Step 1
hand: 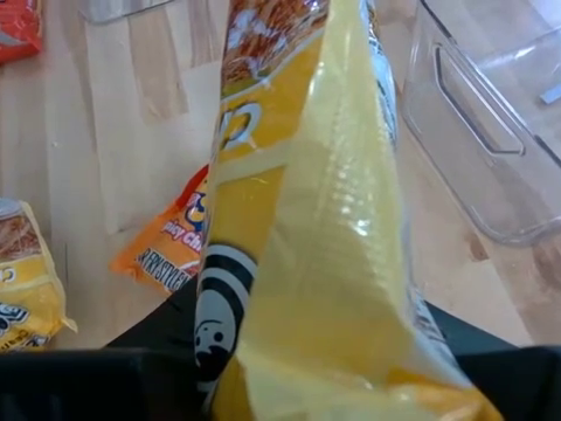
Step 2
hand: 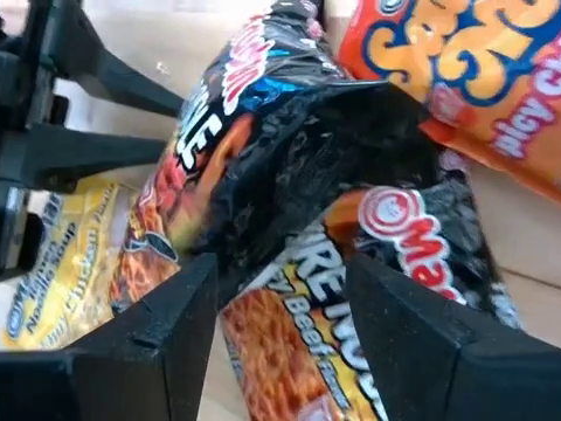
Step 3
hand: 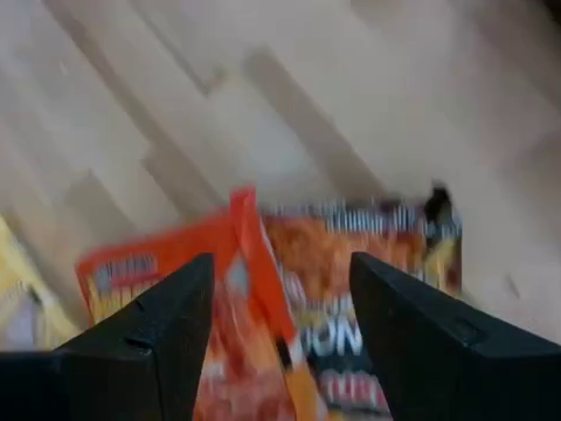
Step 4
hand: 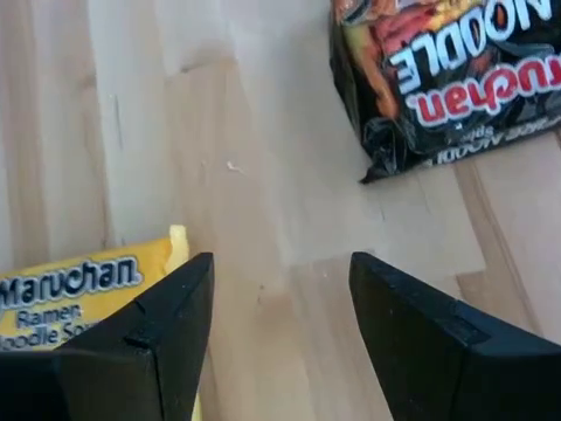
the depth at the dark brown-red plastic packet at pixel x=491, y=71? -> 15.8 cm
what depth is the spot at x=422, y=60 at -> 16.3 cm
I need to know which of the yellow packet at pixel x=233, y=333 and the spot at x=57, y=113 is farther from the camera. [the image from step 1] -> the spot at x=57, y=113
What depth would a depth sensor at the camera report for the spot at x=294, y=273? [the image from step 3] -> 17.6 cm
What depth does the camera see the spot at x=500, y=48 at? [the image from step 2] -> 12.2 cm
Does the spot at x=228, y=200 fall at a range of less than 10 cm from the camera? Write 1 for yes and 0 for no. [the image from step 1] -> 1
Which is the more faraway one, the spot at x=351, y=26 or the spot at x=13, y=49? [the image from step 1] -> the spot at x=13, y=49
